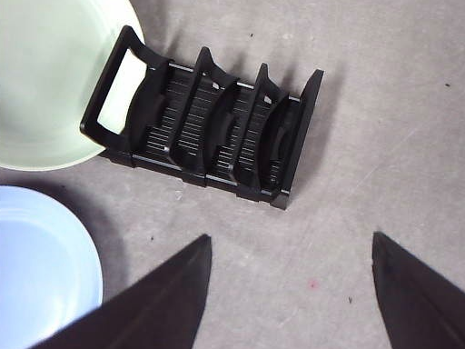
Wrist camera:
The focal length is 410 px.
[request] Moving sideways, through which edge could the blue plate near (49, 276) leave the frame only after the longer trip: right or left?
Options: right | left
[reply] right
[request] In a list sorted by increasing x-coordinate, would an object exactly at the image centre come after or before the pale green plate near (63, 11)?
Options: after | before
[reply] after
